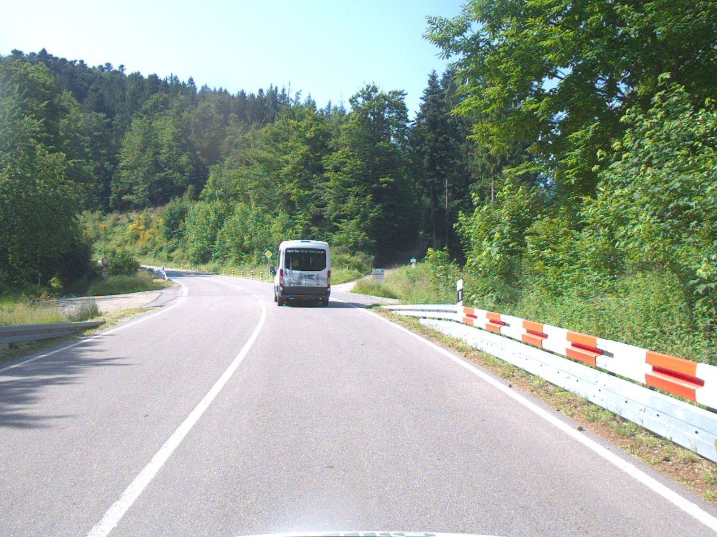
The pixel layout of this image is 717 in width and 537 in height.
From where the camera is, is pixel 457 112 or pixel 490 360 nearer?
pixel 490 360

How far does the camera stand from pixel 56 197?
5450 cm

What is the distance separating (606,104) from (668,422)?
1312 centimetres

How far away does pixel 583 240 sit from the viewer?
15.2 meters

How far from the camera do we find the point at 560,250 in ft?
54.5

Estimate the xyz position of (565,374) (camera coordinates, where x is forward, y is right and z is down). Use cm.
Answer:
(918, 260, 127)

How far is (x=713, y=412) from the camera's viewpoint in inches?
233

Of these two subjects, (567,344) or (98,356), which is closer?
(567,344)

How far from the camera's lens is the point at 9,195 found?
5099cm

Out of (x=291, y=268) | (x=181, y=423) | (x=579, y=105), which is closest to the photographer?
(x=181, y=423)

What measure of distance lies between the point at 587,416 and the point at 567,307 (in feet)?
24.0

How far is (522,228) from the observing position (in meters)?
19.7

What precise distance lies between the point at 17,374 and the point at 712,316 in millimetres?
9509

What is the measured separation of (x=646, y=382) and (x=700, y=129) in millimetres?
5984

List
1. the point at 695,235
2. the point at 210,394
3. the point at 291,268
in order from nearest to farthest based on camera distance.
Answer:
the point at 210,394 < the point at 695,235 < the point at 291,268

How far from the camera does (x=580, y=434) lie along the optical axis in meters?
6.69

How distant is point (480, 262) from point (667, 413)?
13225 mm

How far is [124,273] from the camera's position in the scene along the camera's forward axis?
6215 cm

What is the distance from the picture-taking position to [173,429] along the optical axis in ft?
22.3

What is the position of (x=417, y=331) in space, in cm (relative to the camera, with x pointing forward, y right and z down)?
(1731, 141, 143)

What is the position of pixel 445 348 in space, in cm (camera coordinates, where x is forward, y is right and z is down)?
(1360, 162, 144)

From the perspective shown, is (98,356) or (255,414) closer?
(255,414)

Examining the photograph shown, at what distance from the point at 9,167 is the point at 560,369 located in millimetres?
49202
